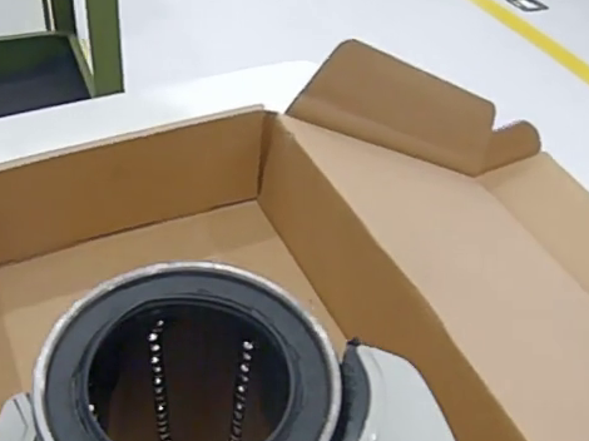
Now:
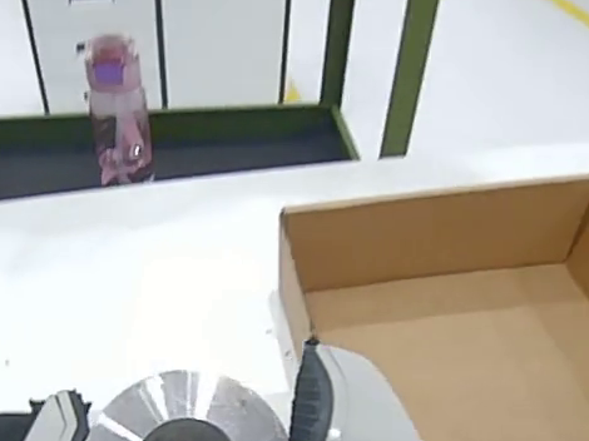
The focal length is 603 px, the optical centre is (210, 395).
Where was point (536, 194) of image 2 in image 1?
[204, 133]
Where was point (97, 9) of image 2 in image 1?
out of view
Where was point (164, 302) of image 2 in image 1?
out of view
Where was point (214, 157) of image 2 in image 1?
out of view
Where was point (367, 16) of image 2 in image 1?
out of view
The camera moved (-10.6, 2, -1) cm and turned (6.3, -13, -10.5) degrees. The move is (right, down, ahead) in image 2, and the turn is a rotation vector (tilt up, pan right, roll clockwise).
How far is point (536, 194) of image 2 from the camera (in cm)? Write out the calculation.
Match in image 1: (204, 133)
Lens distortion: too large to triangulate
Depth ≈ 37.6 cm
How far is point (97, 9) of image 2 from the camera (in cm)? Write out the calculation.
Match in image 1: out of view, so can't triangulate
Depth ≈ 163.4 cm
